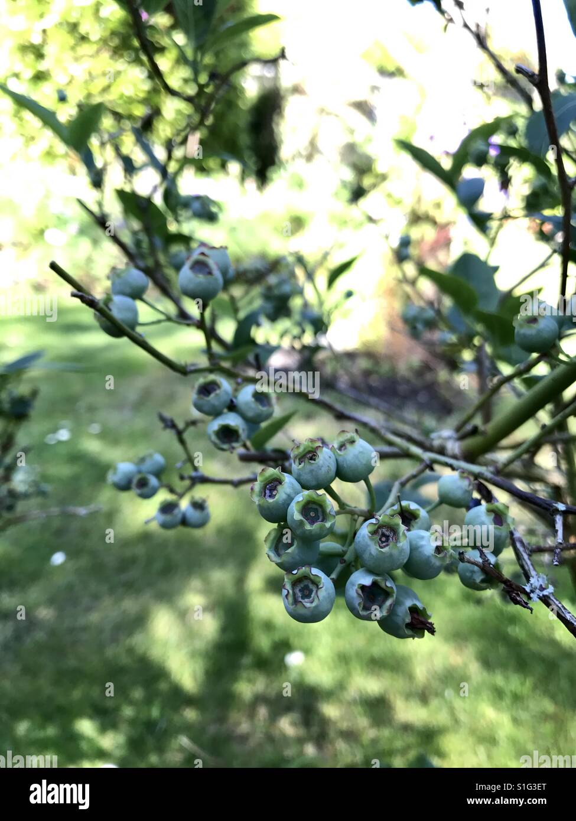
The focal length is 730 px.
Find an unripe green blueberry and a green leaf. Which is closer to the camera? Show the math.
Unripe green blueberry: at (382, 543), depth ≈ 16.3 cm
Green leaf: at (240, 29), depth ≈ 26.6 cm
Depths: 16.3 < 26.6
Closer: unripe green blueberry
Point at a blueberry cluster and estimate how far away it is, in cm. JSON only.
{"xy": [369, 539], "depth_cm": 16.3}
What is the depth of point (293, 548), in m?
0.17
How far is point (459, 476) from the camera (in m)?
0.19
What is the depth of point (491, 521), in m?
0.17
